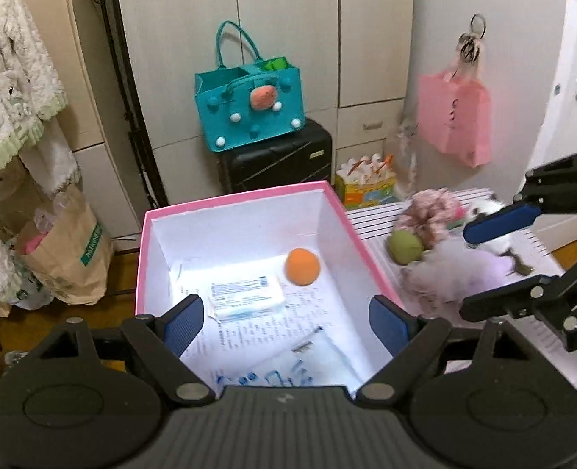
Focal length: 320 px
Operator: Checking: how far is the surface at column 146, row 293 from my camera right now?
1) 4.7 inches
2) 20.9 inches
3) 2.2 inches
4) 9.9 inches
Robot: 4) 9.9 inches
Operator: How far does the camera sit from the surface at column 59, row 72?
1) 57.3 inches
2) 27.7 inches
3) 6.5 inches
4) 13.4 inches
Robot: 2) 27.7 inches
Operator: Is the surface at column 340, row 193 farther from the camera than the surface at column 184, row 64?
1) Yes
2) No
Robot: 1) Yes
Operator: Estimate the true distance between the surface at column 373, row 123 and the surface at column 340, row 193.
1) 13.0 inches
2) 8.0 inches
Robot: 1) 13.0 inches
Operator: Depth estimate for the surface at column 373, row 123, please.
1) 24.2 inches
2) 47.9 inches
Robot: 2) 47.9 inches
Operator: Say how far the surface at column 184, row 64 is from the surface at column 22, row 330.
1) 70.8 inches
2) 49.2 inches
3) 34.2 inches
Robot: 2) 49.2 inches
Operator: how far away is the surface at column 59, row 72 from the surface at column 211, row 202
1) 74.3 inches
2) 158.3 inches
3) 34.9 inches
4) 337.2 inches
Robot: 3) 34.9 inches
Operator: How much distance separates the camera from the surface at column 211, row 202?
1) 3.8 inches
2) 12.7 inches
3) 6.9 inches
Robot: 2) 12.7 inches
